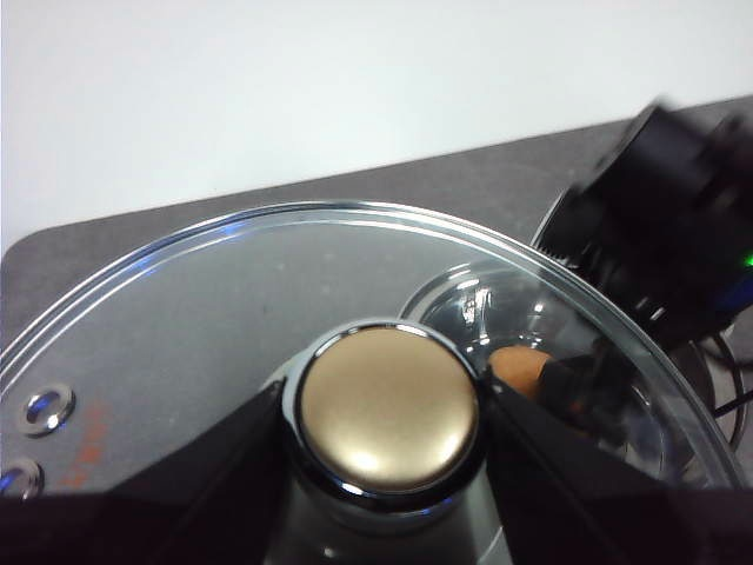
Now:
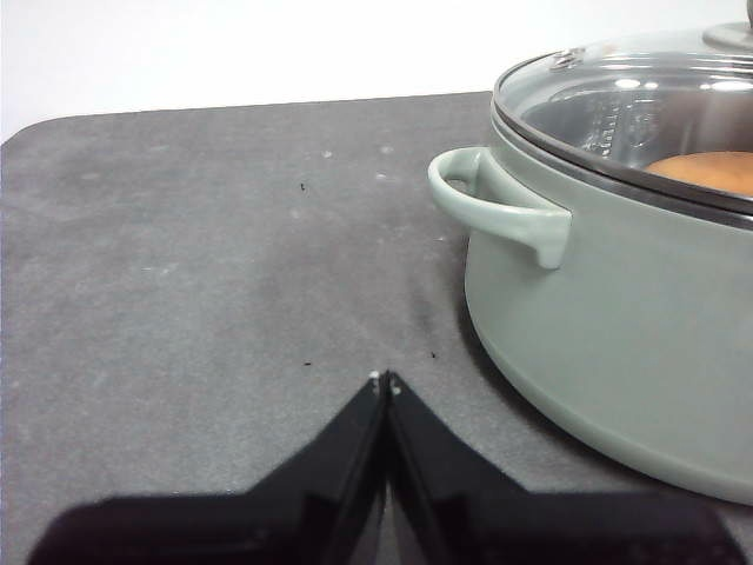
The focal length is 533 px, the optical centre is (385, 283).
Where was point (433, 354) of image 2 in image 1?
hidden
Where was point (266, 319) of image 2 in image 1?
hidden
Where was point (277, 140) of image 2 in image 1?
hidden
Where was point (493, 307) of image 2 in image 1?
hidden
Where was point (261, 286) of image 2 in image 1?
hidden
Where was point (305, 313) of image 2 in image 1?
hidden
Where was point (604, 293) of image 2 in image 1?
hidden
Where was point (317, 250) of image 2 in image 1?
hidden
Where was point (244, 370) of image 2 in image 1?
hidden
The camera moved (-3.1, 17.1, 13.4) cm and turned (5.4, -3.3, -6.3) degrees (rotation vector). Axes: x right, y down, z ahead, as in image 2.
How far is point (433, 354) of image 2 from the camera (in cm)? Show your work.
Match in image 1: hidden, so can't triangulate
Depth by eye ~ 31.0 cm
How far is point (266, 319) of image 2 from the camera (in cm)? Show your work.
Match in image 1: hidden, so can't triangulate
Depth by eye ~ 34.0 cm
